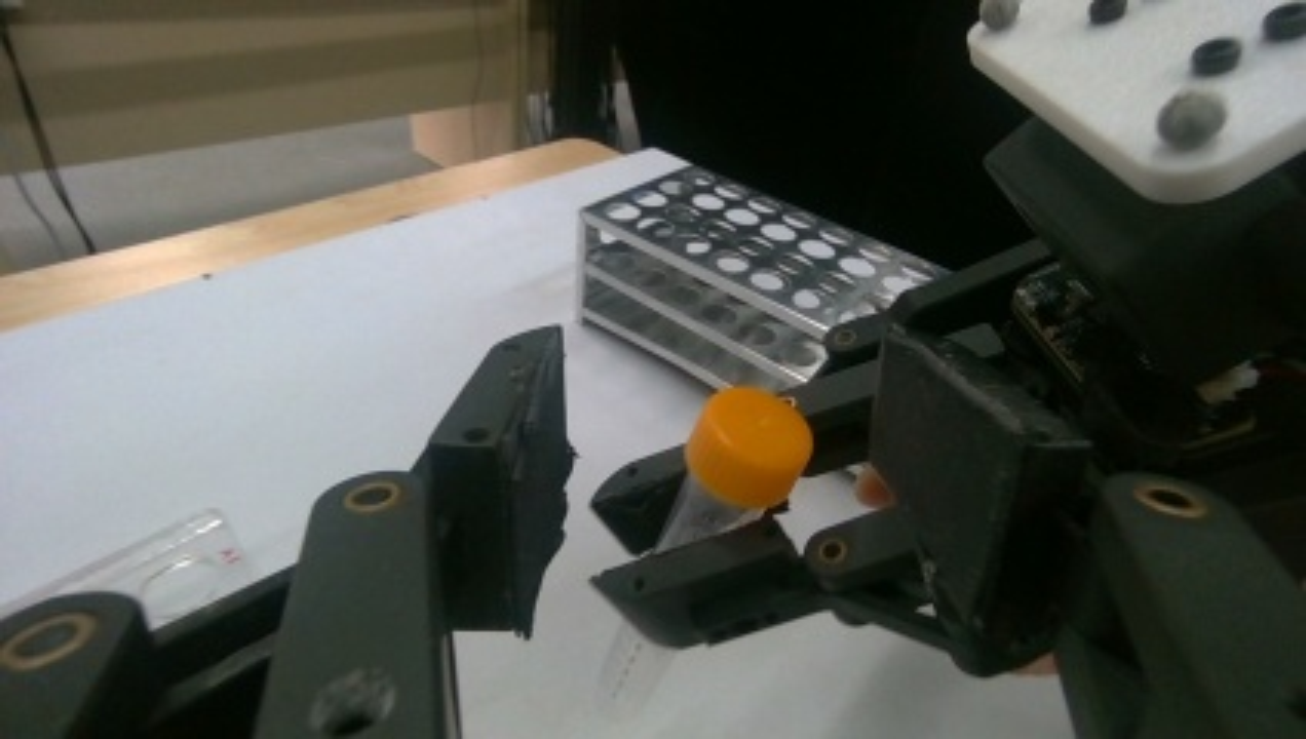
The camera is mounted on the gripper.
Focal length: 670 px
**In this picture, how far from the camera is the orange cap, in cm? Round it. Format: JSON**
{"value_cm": 12}

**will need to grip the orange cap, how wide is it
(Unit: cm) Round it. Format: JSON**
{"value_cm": 2}

